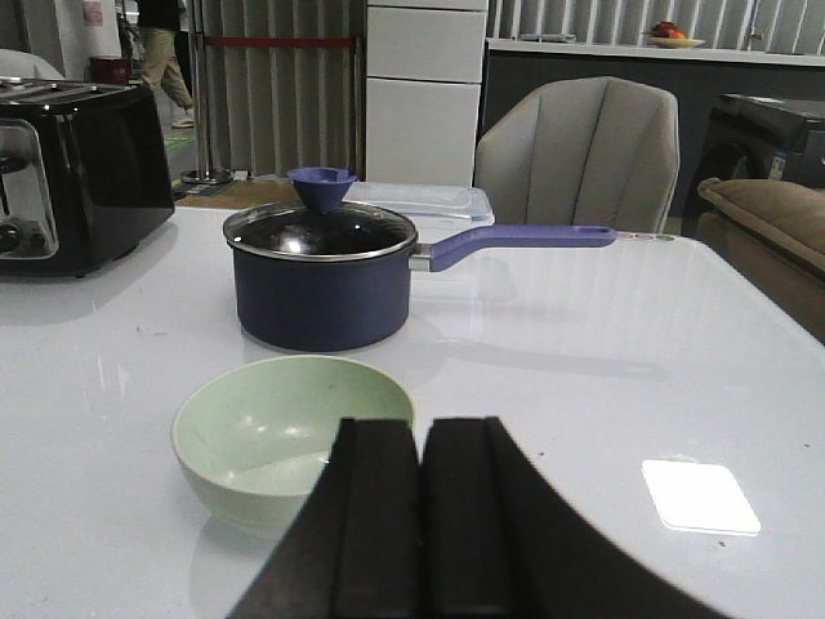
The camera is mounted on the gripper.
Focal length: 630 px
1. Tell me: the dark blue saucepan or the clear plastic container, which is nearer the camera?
the dark blue saucepan
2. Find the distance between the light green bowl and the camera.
roughly 430 millimeters
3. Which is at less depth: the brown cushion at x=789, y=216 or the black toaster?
the black toaster
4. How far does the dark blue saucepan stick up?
roughly 99 millimeters
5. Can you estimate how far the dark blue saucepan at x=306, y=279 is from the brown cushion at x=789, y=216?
roughly 1321 millimeters
